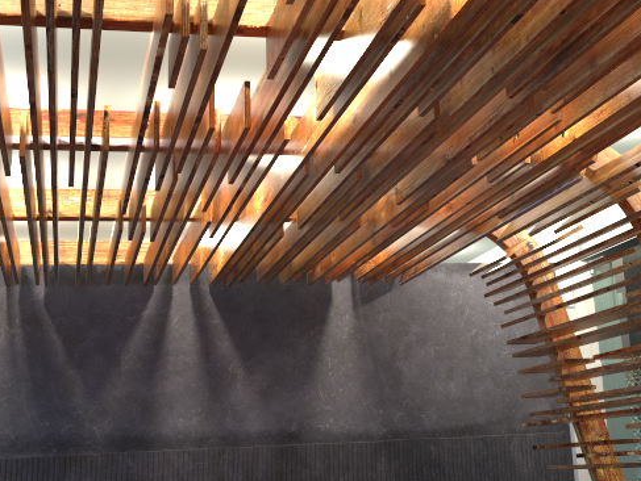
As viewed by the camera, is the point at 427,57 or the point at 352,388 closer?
the point at 427,57

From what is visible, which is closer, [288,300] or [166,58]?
[166,58]

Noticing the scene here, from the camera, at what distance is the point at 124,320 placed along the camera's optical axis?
346 inches

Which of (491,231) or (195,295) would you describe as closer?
(491,231)

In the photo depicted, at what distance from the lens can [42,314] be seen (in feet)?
28.4

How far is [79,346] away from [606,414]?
12.8ft

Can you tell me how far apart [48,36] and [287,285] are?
5.48 meters

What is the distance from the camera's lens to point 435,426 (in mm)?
9098

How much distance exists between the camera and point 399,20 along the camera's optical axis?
3707 mm

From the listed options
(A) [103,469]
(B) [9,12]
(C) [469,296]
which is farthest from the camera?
(C) [469,296]

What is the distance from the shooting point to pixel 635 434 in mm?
8830

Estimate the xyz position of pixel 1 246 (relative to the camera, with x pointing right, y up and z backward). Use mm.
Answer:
(-1984, -23, -7407)

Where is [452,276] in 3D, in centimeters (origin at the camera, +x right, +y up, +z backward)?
(106, -29, -937)

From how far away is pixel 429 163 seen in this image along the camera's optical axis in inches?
225

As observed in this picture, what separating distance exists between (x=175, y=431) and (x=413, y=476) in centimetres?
182

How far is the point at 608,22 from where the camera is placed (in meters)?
3.75

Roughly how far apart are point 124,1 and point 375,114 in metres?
1.13

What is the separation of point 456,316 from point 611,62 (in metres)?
5.28

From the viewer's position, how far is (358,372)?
906 cm

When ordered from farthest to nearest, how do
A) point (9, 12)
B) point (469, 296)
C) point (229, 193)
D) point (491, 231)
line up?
1. point (469, 296)
2. point (491, 231)
3. point (229, 193)
4. point (9, 12)

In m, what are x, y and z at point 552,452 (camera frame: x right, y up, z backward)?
(1.82, -1.65, -9.23)

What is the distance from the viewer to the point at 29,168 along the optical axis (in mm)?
5689

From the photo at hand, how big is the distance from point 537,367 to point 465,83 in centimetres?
342
